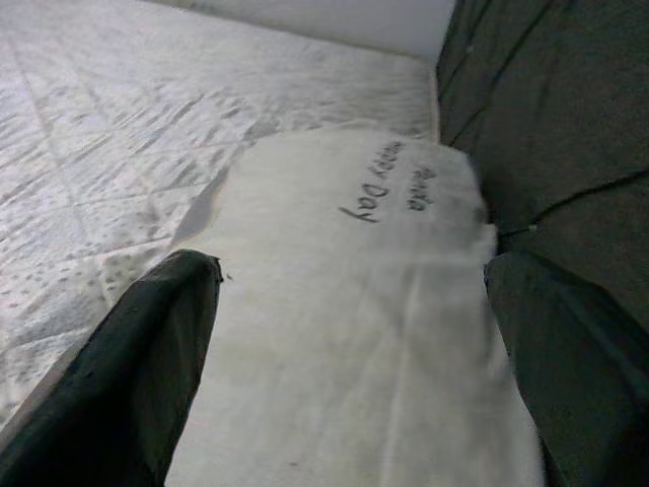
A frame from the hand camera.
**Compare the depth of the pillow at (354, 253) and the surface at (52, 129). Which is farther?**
the surface at (52, 129)

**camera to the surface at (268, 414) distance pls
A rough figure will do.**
217mm

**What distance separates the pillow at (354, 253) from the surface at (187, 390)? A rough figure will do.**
224mm

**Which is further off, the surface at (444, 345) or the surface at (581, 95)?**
the surface at (581, 95)

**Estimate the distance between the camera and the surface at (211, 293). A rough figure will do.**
97mm

